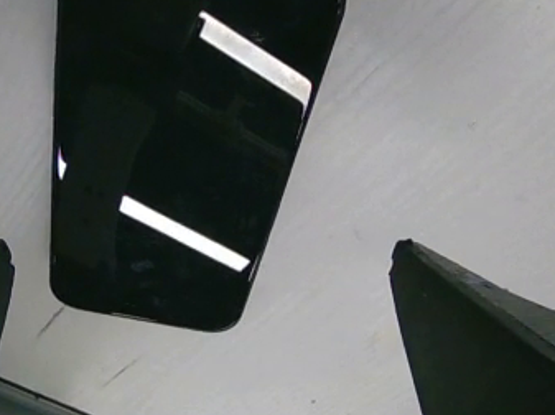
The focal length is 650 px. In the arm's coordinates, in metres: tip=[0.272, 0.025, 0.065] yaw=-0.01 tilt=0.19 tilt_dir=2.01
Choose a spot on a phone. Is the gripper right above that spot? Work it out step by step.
Phone: pixel (196, 30)
Spot straight below the gripper: (215, 134)
Offset right in the image ≈ -0.004 m
Offset up in the image ≈ 0.033 m
Image right, in the arm's axes = (cos(yaw), sin(yaw)) = (cos(-0.01), sin(-0.01)) = (1.000, -0.010)
Image up, in the arm's axes = (-sin(yaw), cos(yaw)) = (0.010, 1.000)
Move = offset right · image right + offset up · image up = -0.004 · (1.000, -0.010) + 0.033 · (0.010, 1.000) = (-0.004, 0.033) m
New position = tip + move = (0.272, 0.025) + (-0.004, 0.033) = (0.268, 0.058) m
Length of the move = √((-0.004)² + 0.033²) = 0.033 m
Lined up (within 0.02 m)? 0.033 ≥ 0.02, so no
